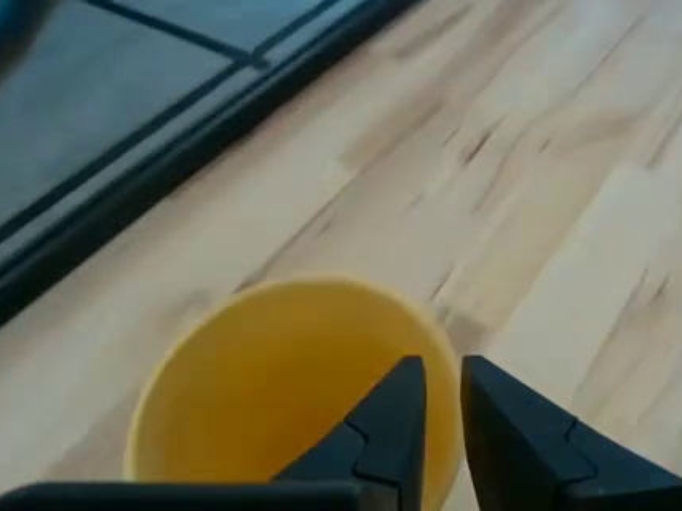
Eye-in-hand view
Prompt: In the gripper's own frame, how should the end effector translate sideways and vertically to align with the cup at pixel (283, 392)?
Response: 0.045 m to the left; 0.027 m down

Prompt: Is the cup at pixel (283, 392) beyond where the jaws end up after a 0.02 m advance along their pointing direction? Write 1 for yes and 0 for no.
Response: 1

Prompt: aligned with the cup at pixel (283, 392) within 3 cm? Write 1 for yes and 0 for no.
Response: 0

